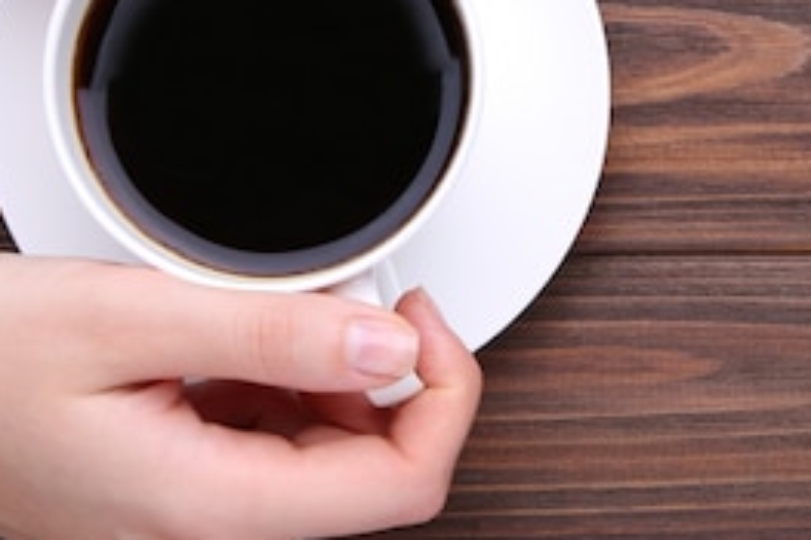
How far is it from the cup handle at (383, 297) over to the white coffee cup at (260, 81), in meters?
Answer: 0.056 meters.
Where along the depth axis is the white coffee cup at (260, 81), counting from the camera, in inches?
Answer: 25.3 inches.
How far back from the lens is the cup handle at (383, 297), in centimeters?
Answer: 63.9 centimeters.
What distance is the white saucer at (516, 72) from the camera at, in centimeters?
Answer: 67.5 centimeters.
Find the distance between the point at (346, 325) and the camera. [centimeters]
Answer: 61.0 centimeters.
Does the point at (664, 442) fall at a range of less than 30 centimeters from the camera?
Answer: No.
